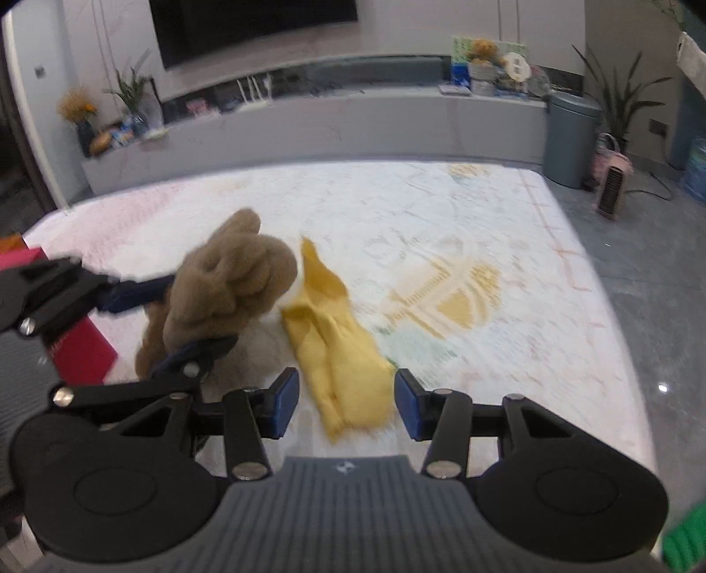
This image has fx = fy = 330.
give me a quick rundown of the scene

A black gripper is over a table with a pale patterned cover, with a yellow cloth lying on it and a brown bunched-up fabric item to the left. Behind the table is a long ledge with plants and small items, below a dark wall-mounted screen. A bin and a pink device stand on the grey floor to the right.

how far away is the small pink heater located at (613, 190) from the camera in this shot

About 83.0 centimeters.

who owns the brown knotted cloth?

Can't tell from the photo.

Find the depth of the grey bin located at (572, 137).

The camera is 96.9 centimeters from the grey bin located at (572, 137).

If I drew a straight line from the long grey shelf located at (353, 128) to the grey bin located at (572, 137), how long would it be?

About 95.5 centimeters apart.

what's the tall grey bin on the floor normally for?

Holding trash.

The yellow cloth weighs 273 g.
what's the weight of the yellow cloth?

The yellow cloth weighs 273 g.

